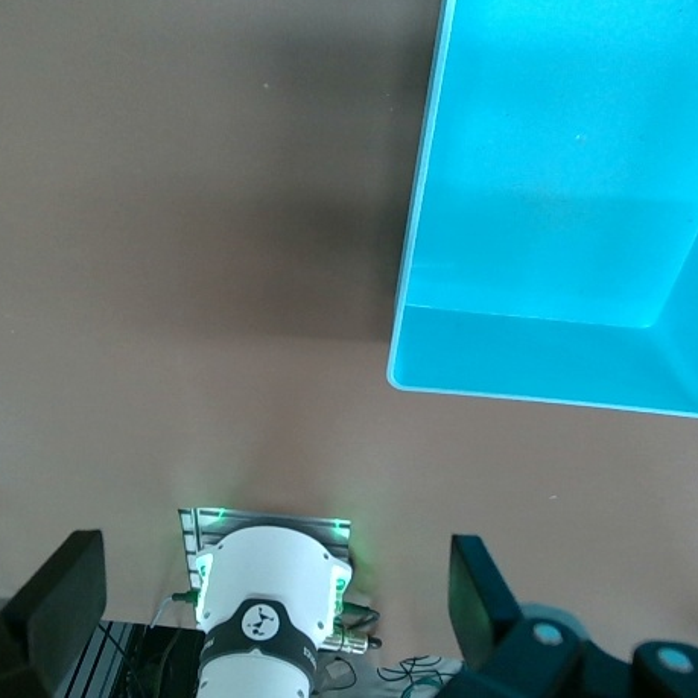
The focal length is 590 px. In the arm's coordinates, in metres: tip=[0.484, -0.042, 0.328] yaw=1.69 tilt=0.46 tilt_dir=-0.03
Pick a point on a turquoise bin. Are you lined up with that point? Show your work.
Turquoise bin: at (602, 256)
Spot straight below the gripper: (331, 176)
Gap right in the image ≈ 0.212 m
Gap up in the image ≈ -0.061 m
Image right, in the arm's axes = (cos(yaw), sin(yaw)) = (cos(1.69), sin(1.69)) = (-0.119, 0.993)
Image up, in the arm's axes = (-sin(yaw), cos(yaw)) = (-0.993, -0.119)
Move = gap right × image right + gap up × image up = 0.212 × (-0.119, 0.993) + (-0.061) × (-0.993, -0.119) = (0.035, 0.218) m
New position = tip + move = (0.484, -0.042) + (0.035, 0.218) = (0.519, 0.176) m
Length of the move = √(0.035² + 0.218²) = 0.221 m
Lined up (within 0.02 m)? 0.221 ≥ 0.02, so no
